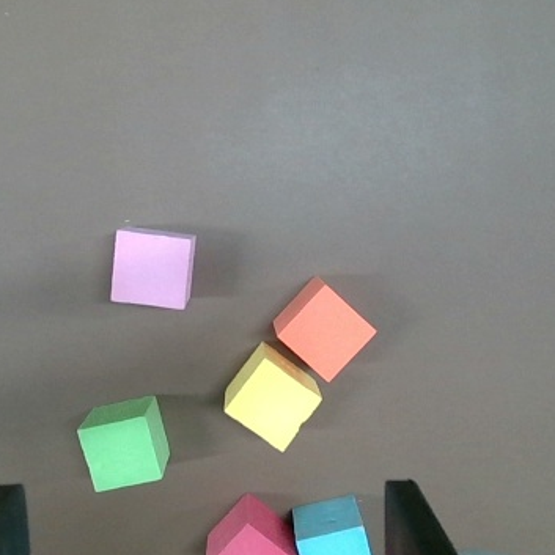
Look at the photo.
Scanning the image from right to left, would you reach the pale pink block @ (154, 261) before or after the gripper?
after
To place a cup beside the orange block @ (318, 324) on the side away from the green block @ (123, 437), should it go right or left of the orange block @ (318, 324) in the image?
right
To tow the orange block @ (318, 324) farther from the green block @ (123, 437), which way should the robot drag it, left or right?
right
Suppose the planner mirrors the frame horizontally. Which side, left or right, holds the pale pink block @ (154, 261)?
right
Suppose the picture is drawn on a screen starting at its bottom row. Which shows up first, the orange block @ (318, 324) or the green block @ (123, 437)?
the green block
